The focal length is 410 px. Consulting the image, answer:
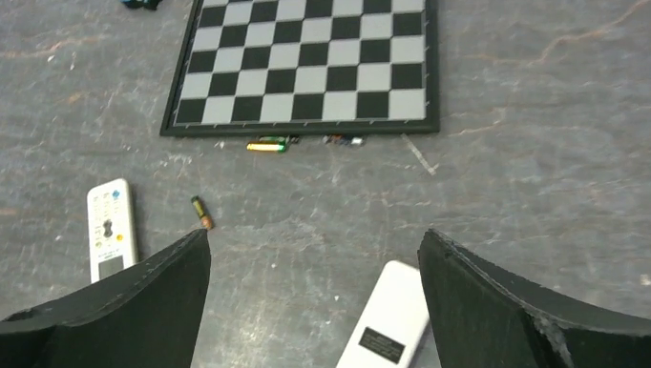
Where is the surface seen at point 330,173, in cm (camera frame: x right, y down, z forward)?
(0.5, -1.1, 44.2)

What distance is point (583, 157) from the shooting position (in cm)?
40.1

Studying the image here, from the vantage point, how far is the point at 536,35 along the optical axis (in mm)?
461

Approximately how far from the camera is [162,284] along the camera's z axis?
0.334ft

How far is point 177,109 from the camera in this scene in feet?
1.603

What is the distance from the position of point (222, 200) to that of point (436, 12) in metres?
0.321

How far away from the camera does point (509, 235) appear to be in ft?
1.268

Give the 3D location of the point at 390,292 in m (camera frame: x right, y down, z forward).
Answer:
(0.059, 0.097, 0.369)

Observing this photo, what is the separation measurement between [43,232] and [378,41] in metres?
0.453

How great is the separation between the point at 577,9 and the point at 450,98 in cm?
18.0

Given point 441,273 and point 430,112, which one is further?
point 430,112

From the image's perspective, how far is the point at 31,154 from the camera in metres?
0.530

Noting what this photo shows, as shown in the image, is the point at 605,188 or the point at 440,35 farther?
the point at 440,35

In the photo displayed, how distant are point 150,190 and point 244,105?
148 millimetres

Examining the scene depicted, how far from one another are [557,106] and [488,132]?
7.5cm

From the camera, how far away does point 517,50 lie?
1.505 feet

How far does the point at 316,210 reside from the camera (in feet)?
1.410

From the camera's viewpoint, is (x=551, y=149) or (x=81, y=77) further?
(x=81, y=77)

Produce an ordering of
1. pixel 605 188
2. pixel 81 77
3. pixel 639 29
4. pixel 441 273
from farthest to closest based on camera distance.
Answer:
pixel 81 77 → pixel 639 29 → pixel 605 188 → pixel 441 273

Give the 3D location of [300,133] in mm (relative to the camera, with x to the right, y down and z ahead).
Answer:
(-27, -54, 447)

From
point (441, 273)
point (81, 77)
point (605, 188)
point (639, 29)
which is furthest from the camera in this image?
point (81, 77)

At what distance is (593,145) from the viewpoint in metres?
0.404

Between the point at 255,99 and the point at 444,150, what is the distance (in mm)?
217
